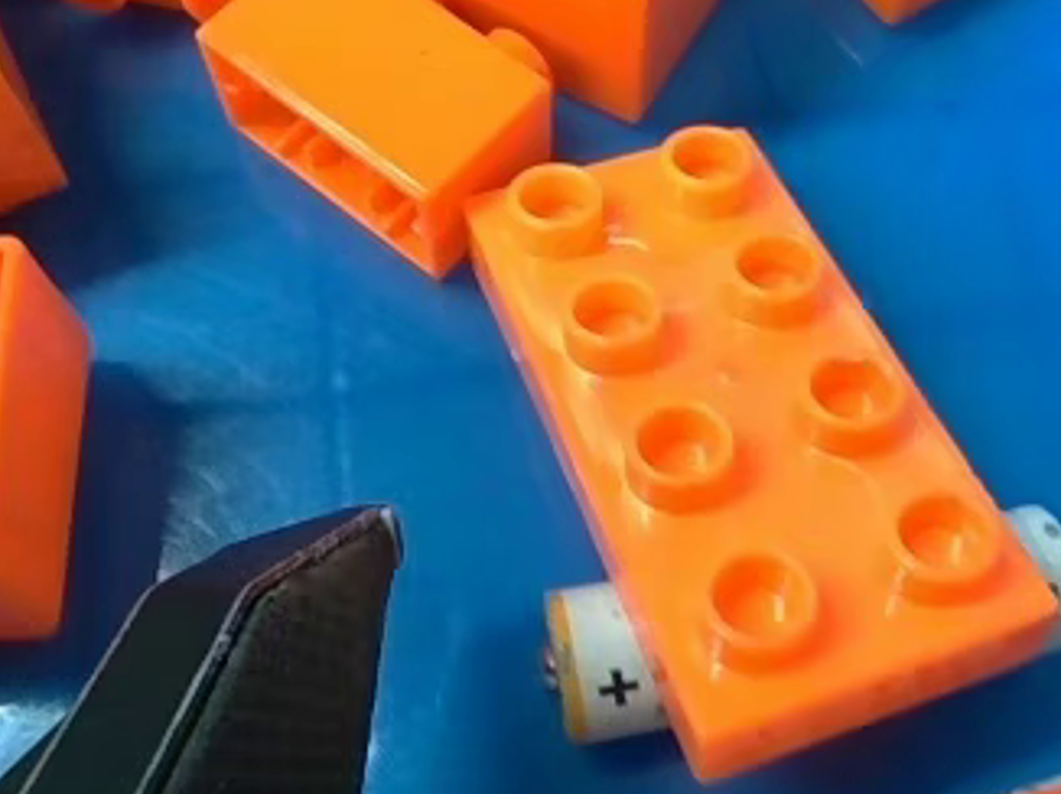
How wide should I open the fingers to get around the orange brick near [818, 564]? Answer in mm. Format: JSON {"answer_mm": 29}
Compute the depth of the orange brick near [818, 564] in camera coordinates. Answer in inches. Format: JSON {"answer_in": 4.0}
